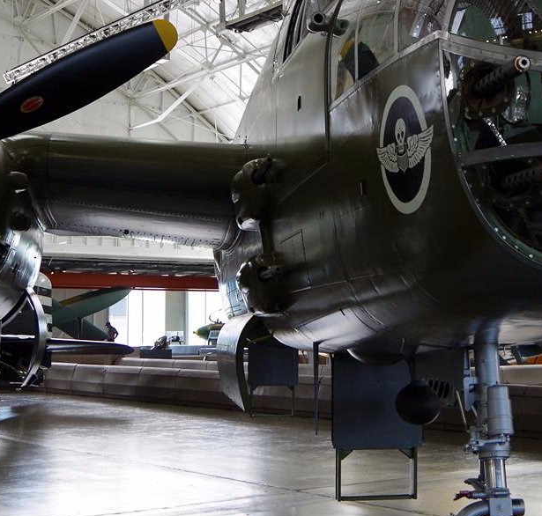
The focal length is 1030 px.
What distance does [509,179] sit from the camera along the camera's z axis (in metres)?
3.78

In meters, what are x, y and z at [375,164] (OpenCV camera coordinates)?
(0.46, -0.41, 4.51)

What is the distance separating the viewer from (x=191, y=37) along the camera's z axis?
38.6m

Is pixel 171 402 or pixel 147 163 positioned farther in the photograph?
pixel 171 402

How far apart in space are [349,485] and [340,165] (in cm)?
600

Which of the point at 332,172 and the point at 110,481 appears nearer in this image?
the point at 332,172

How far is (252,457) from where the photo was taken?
12.9 metres

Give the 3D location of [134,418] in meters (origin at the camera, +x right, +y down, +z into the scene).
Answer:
(-2.38, 2.81, 18.72)

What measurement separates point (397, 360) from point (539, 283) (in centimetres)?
243

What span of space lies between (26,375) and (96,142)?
2.95 metres

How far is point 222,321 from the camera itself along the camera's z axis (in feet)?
28.8

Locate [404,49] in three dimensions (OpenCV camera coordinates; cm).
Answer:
(55, -86, 417)

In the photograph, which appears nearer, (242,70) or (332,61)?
(332,61)

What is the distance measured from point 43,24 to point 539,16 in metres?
40.4

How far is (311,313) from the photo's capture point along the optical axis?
5.89 m

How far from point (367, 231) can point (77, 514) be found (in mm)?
5253

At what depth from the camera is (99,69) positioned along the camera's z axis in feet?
19.7

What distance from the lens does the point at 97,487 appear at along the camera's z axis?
10541 mm

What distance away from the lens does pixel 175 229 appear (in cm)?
792

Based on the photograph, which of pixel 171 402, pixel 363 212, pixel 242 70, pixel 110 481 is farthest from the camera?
pixel 242 70

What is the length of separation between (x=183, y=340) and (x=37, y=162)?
46374 mm

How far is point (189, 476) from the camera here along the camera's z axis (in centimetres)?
1124

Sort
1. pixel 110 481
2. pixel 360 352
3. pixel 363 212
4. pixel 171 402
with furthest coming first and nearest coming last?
pixel 171 402, pixel 110 481, pixel 360 352, pixel 363 212
